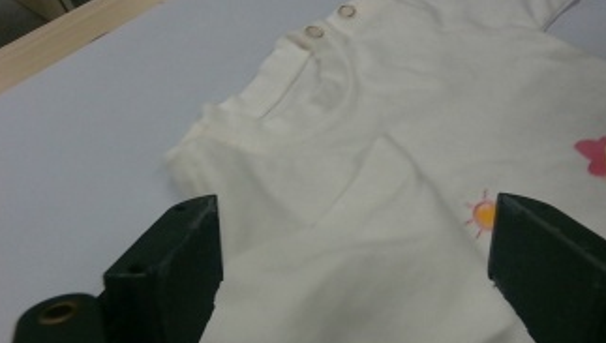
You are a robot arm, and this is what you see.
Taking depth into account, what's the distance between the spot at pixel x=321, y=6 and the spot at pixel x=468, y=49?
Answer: 0.122 m
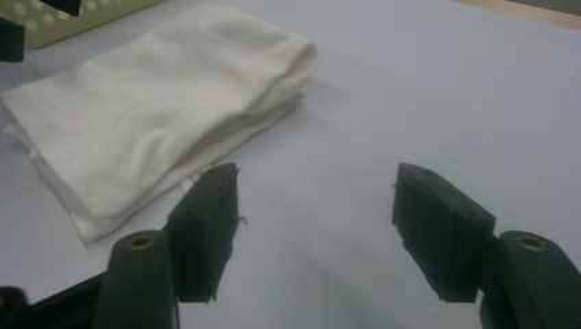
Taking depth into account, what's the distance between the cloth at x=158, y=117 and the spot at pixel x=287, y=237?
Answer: 0.104 m
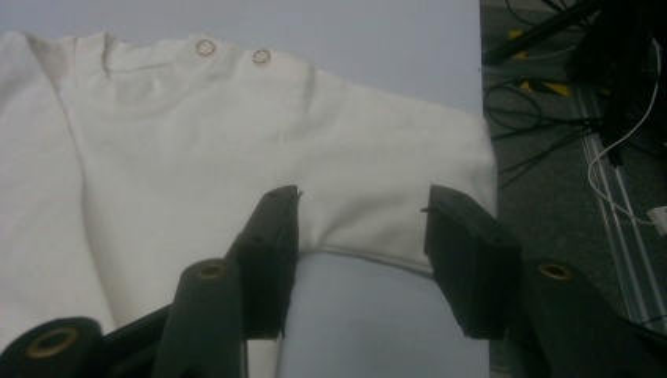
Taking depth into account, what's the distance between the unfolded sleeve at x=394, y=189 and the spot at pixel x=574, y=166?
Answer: 1.070 m
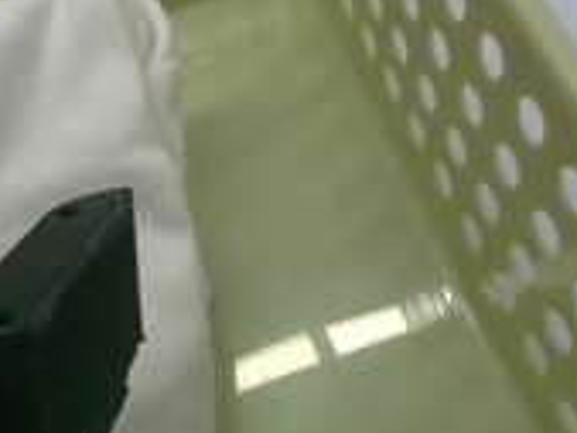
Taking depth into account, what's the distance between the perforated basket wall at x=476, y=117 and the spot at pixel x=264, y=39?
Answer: 0.092 m
